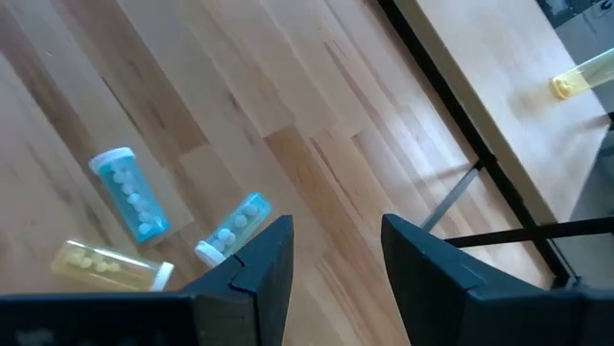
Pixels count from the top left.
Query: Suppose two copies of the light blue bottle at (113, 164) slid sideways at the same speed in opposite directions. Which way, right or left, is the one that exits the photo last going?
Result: right
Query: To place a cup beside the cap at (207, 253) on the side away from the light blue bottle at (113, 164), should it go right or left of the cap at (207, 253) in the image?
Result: right
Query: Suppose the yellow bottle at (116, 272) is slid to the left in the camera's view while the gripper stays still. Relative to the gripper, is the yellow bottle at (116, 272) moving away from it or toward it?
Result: away from it
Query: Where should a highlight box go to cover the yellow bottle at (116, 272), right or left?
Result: left
